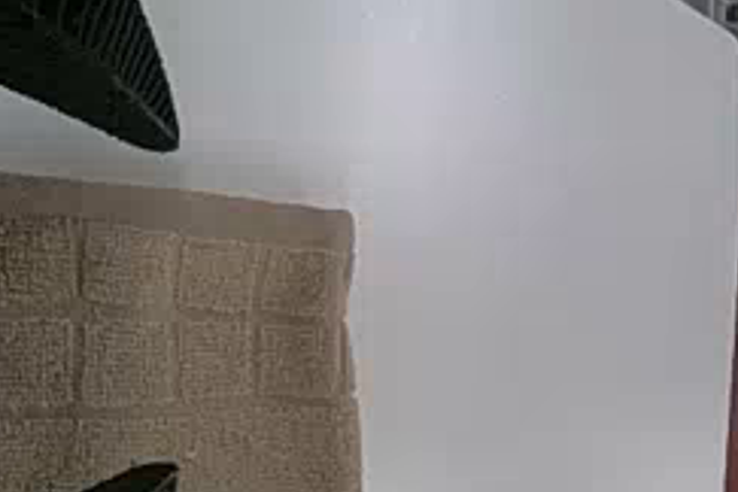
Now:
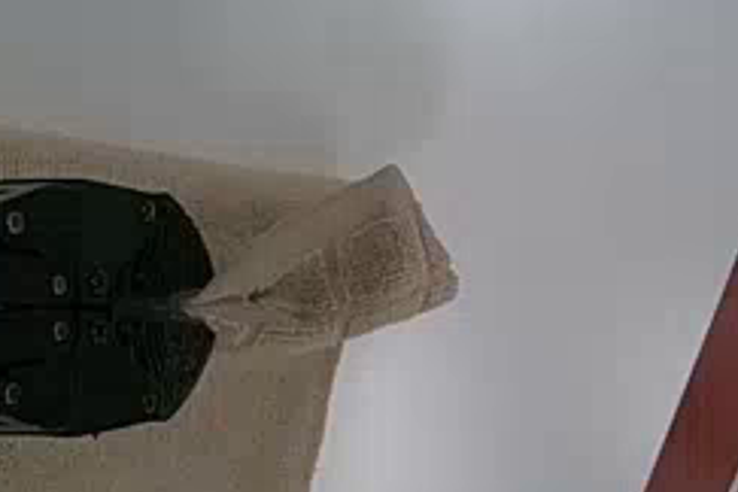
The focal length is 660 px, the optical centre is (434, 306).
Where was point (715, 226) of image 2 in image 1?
[702, 410]
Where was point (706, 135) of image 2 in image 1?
[671, 332]
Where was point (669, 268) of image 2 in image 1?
[673, 466]
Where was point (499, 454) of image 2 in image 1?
out of view
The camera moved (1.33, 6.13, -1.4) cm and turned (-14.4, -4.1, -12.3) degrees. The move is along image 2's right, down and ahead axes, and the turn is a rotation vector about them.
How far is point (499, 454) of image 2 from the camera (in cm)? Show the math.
Match in image 1: out of view, so can't triangulate
Estimated depth ~ 44.6 cm
